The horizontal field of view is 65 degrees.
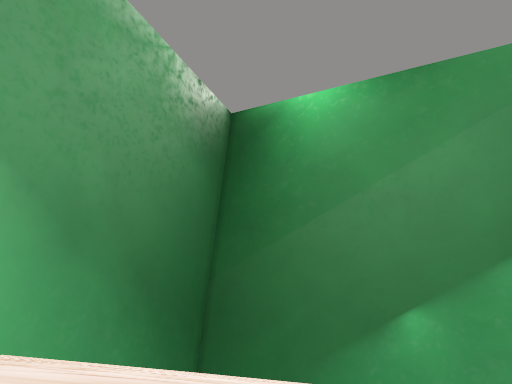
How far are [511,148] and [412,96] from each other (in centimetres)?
66.8

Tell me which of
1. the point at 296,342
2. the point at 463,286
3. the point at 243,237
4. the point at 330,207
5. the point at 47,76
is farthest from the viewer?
the point at 243,237

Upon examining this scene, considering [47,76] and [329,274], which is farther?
[329,274]

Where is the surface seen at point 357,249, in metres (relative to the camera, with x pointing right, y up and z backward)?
(0.585, -0.331, -2.335)

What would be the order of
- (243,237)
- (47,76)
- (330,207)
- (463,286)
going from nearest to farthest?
1. (47,76)
2. (463,286)
3. (330,207)
4. (243,237)

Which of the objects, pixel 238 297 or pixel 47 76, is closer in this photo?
pixel 47 76

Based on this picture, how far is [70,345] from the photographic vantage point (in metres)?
1.77

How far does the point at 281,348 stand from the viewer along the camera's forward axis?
230.8 centimetres

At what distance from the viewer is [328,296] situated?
230.3cm

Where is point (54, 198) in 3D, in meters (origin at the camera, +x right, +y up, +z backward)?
(-0.889, -0.029, -1.788)

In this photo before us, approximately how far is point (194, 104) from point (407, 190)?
1.52 metres

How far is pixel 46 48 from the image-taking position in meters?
1.85

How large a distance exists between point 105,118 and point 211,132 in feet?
3.28

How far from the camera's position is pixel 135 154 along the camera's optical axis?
89.25 inches

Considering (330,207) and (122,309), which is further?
(330,207)

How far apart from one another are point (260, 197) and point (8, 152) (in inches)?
62.14

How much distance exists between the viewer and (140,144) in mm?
2312

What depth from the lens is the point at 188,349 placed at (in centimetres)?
245.9

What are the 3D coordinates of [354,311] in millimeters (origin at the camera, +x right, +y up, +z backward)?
(535, -649, -2202)

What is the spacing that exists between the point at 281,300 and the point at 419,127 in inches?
52.75

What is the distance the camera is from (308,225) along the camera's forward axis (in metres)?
2.55

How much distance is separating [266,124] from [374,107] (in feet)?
2.64

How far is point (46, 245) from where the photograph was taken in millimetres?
1727
